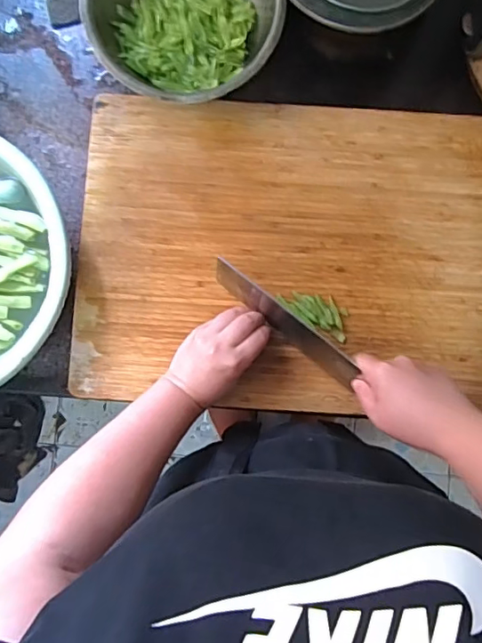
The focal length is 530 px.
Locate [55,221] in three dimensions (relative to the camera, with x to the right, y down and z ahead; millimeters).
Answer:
(-176, -97, 507)

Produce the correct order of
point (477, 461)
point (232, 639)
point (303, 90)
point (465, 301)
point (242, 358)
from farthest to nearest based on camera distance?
point (303, 90), point (465, 301), point (242, 358), point (477, 461), point (232, 639)

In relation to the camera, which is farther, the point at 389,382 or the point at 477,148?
the point at 477,148

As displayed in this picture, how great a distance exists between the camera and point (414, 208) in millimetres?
556

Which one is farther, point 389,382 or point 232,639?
point 389,382

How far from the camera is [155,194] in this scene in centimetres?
57.0

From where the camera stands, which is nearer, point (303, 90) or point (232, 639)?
point (232, 639)

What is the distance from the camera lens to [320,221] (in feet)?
1.83

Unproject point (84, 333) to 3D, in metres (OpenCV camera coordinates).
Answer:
(-0.165, 0.012, 0.568)

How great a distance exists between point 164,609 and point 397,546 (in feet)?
0.37

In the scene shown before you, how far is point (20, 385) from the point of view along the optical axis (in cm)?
58.3

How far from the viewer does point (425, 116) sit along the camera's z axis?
0.57m

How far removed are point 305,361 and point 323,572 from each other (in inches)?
12.47

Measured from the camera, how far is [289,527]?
10.75 inches

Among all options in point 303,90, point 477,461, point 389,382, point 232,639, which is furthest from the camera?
point 303,90

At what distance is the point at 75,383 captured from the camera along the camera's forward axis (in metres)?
0.56

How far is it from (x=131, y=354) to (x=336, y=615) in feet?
1.23

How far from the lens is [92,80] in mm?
596

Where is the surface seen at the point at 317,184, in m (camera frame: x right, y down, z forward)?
(0.083, -0.148, 0.557)

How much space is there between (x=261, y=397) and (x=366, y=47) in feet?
1.24

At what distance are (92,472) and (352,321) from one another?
29.8cm

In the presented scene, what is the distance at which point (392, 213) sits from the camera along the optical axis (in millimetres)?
557

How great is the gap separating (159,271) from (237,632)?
393mm
